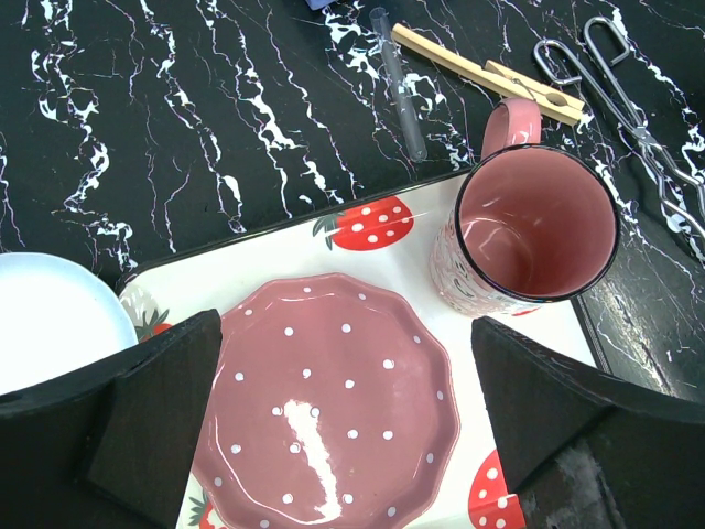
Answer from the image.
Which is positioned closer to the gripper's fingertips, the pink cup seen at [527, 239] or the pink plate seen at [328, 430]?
The pink plate
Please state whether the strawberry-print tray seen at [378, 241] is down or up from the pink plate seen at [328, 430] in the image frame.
Up
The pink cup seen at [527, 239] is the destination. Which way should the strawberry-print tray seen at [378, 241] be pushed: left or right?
Right
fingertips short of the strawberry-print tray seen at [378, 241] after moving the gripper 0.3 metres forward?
No
